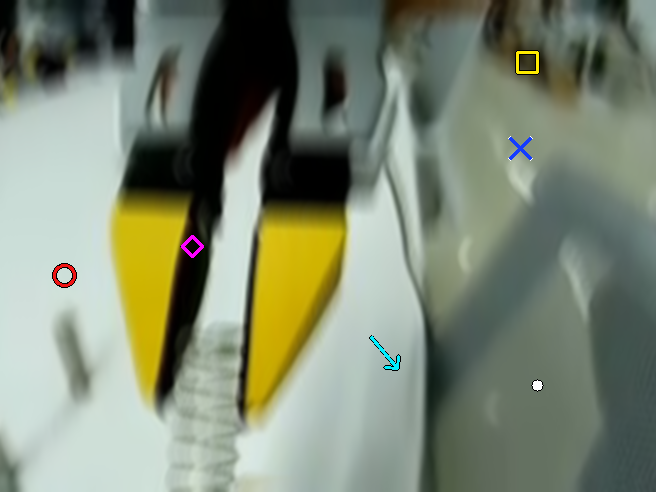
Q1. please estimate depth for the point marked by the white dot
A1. About 28.7 centimeters from the camera.

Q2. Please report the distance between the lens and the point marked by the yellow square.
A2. 513.5 centimeters or so.

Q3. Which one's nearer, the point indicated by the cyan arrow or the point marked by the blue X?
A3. That's the point indicated by the cyan arrow.

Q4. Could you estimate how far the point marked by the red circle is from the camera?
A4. 43.1 centimeters from the camera.

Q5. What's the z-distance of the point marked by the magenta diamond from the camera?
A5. Maybe 12.1 centimeters.

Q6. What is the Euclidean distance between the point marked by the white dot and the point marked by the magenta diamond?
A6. 24.6 centimeters or so.

